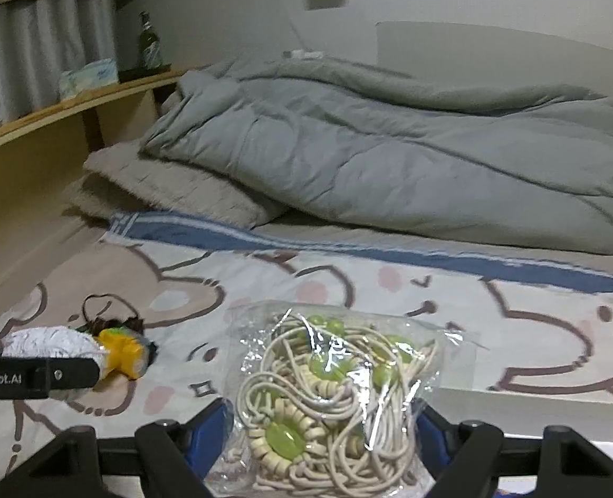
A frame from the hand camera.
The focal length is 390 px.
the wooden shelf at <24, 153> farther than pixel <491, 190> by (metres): 0.246
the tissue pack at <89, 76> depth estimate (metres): 0.912
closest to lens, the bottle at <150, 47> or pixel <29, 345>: pixel <29, 345>
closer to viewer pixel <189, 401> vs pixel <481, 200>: pixel <189, 401>
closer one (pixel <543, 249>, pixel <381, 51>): pixel <543, 249>
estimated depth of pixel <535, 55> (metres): 0.873
